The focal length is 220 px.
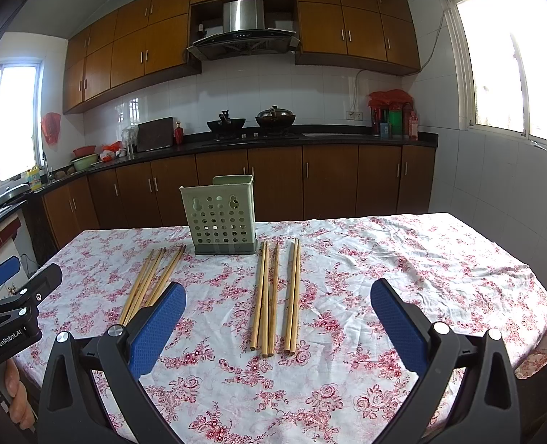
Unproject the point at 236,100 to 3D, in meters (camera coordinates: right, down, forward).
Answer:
(-0.347, -1.120, 1.832)

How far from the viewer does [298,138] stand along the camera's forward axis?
1.52 meters

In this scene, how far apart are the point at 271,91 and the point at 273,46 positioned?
17.36 inches

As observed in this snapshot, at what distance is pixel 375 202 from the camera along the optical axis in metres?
1.64

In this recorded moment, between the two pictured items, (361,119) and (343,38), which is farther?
(361,119)

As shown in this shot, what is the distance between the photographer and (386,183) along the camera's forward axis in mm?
1577

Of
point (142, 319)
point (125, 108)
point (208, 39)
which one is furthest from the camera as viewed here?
point (125, 108)

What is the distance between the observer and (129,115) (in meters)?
1.82

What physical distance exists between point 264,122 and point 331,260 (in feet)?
4.86

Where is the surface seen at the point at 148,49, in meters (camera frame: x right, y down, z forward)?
(-1.086, -1.472, 1.246)

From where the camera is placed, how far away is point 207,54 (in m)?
1.46

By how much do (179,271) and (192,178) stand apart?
4.246 ft

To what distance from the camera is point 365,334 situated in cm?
24.0

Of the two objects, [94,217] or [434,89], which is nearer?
[434,89]

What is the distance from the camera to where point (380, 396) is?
15.9 cm

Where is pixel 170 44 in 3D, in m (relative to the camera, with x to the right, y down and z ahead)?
(-0.865, -1.457, 1.256)

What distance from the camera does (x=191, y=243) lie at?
1.595ft

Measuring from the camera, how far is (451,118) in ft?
3.86

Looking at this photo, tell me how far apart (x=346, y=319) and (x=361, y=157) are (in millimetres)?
1479

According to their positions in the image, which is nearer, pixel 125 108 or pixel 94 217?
pixel 94 217

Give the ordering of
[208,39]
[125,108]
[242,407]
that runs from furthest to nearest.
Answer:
[125,108] → [208,39] → [242,407]

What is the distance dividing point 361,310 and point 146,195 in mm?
1763

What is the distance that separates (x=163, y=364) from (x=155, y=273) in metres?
0.21
